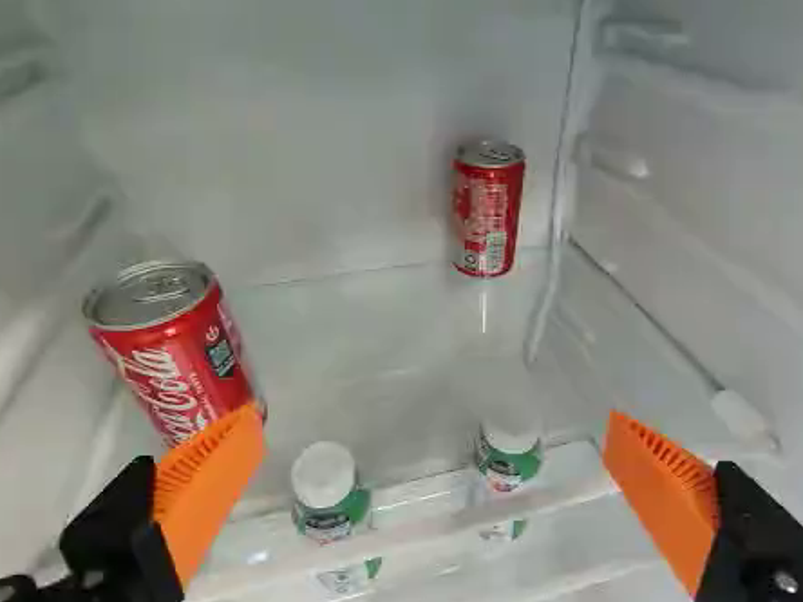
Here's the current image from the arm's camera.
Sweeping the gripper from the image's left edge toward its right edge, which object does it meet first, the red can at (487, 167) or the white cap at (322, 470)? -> The white cap
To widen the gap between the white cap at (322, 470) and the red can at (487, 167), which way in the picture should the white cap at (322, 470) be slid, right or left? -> Left
